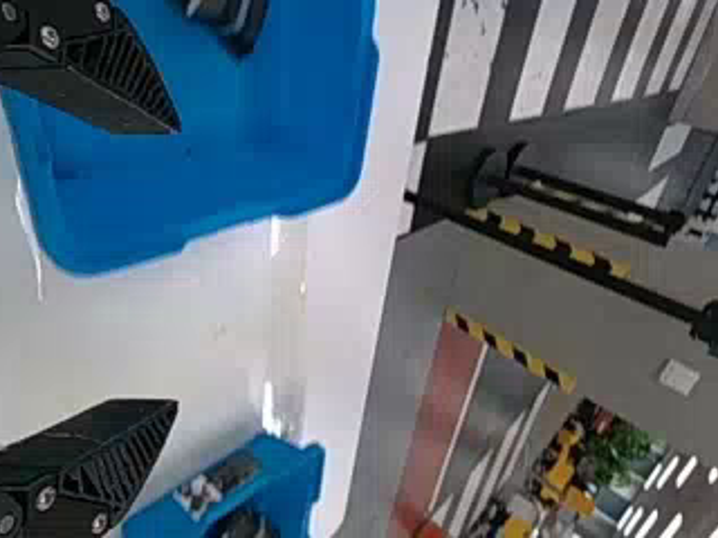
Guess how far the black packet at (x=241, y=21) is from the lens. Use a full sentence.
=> The black packet at (x=241, y=21) is at a depth of 31 centimetres.
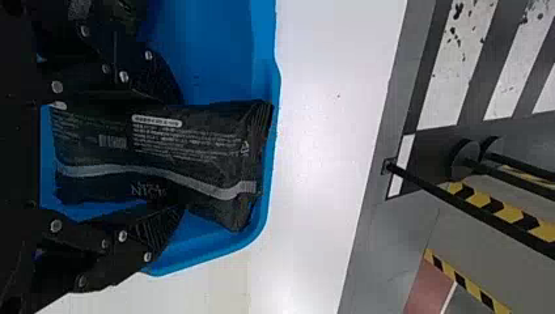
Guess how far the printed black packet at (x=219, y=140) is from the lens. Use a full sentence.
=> The printed black packet at (x=219, y=140) is at a depth of 15 centimetres.
